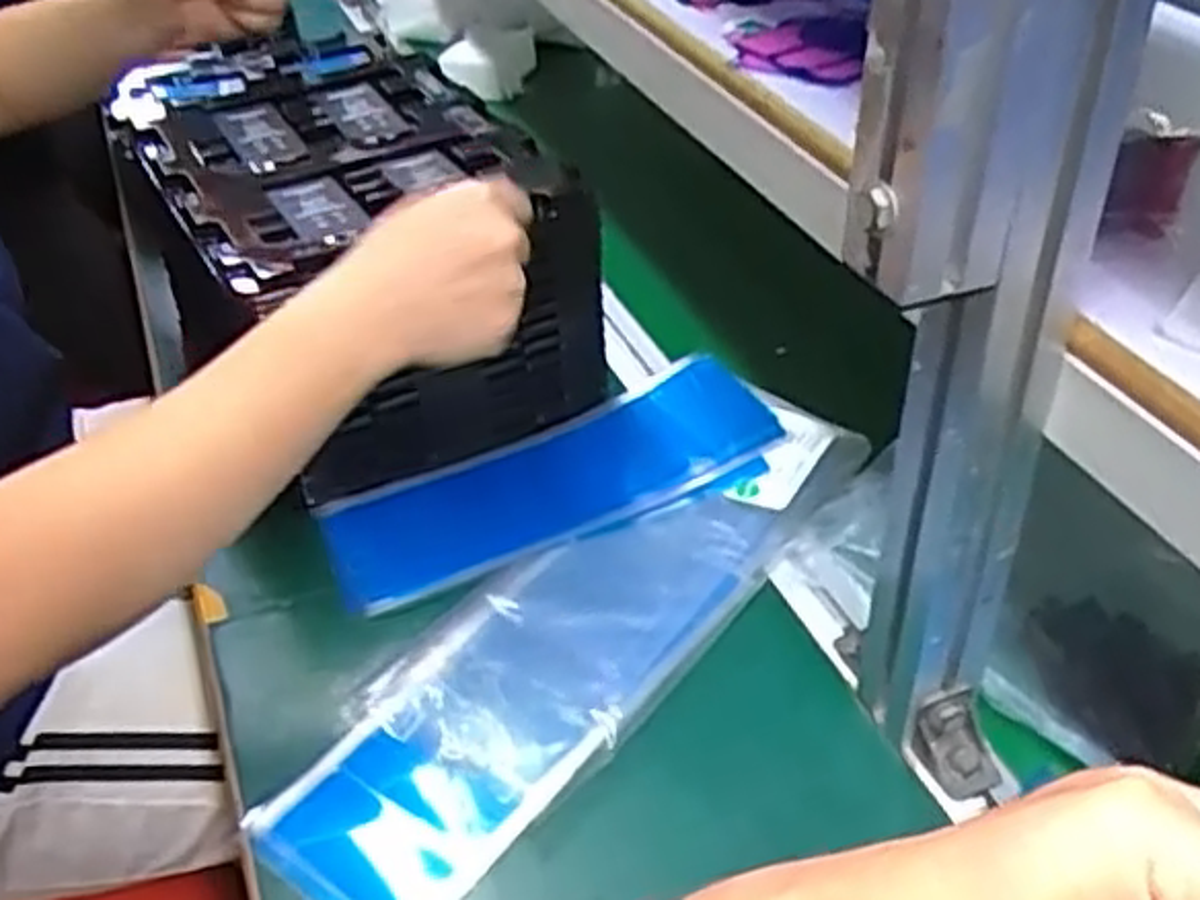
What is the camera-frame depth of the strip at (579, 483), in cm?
71.4
